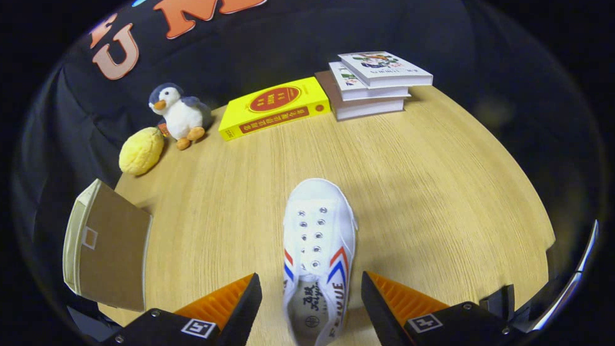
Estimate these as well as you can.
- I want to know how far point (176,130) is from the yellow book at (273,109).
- My estimate is 11.4 in.
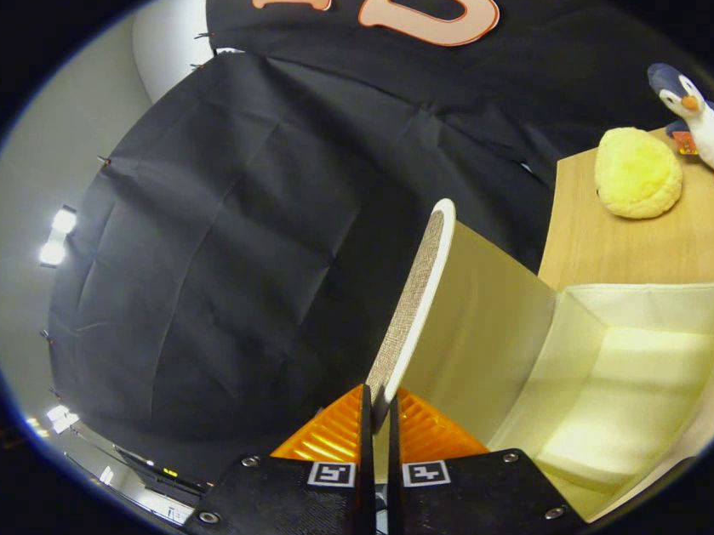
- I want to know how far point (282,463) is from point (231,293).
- My estimate is 28.6 in.
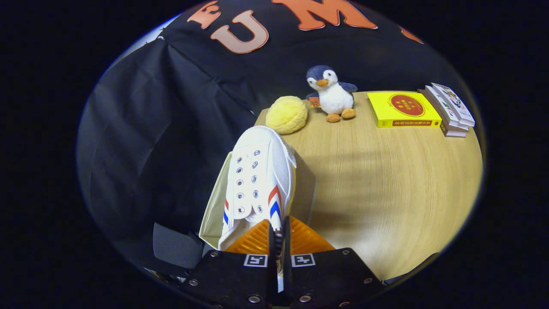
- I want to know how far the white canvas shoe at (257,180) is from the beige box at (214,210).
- My estimate is 8.1 in.
